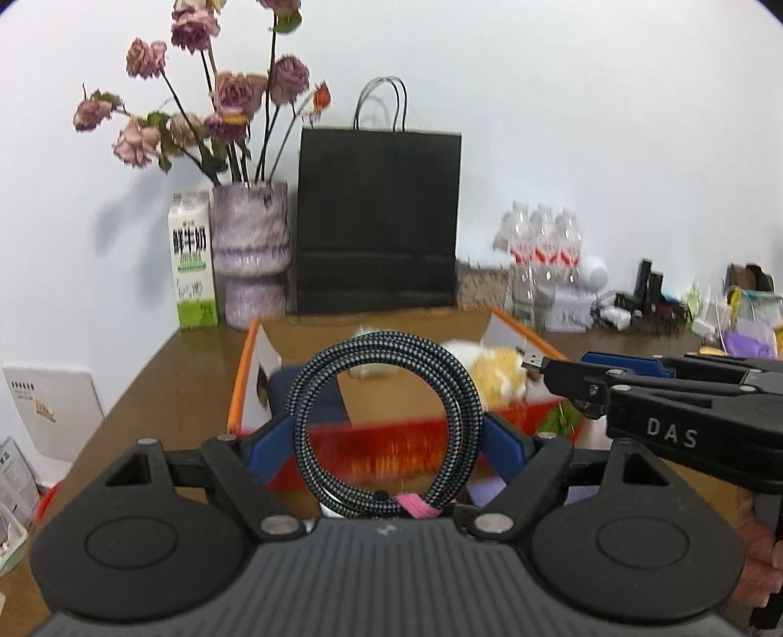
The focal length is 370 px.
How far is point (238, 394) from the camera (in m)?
0.278
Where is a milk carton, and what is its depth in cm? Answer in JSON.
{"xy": [192, 260], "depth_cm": 54.2}
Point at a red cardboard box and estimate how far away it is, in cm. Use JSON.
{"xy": [392, 453], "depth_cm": 27.4}
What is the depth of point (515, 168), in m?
0.647
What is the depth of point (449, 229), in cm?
56.0
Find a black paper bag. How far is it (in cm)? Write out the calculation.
Location: (379, 221)
Edge pixels: (295, 220), (457, 225)
Size in pixels = √((457 − 295)² + (225 − 220)²) = 162 px
Real size ≈ 25.4 cm
Depth = focal length × real size / size in pixels = 370 × 25.4 / 162 = 58.0 cm
